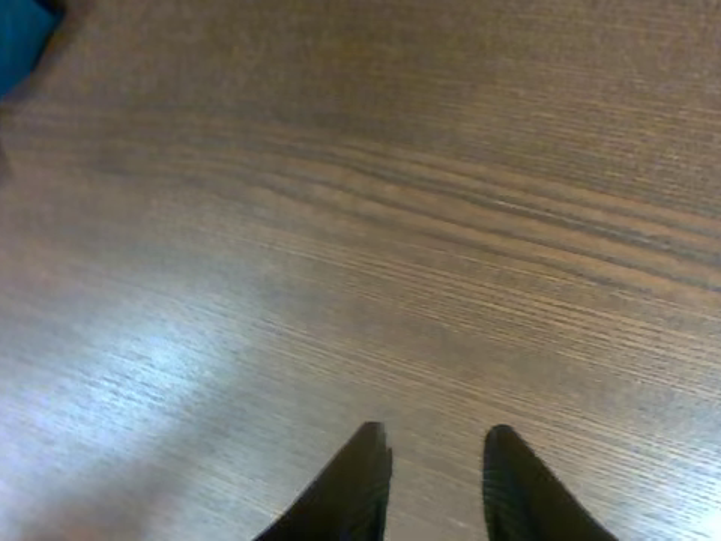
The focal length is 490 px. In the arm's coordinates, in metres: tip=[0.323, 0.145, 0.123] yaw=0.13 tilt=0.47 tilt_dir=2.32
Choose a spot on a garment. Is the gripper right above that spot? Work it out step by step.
Garment: pixel (6, 27)
Where the gripper would land: (518, 332)
Offset right in the image ≈ -0.283 m
Offset up in the image ≈ 0.159 m
Image right, in the arm's axes = (cos(yaw), sin(yaw)) = (cos(0.13), sin(0.13)) = (0.992, 0.130)
Image up, in the arm's axes = (-sin(yaw), cos(yaw)) = (-0.130, 0.992)
Move = offset right × image right + offset up × image up = -0.283 × (0.992, 0.130) + 0.159 × (-0.130, 0.992) = (-0.301, 0.121) m
New position = tip + move = (0.323, 0.145) + (-0.301, 0.121) = (0.022, 0.266) m
Distance to move = √((-0.301)² + 0.121²) = 0.324 m
Lined up (within 0.02 m)? 0.324 ≥ 0.02, so no
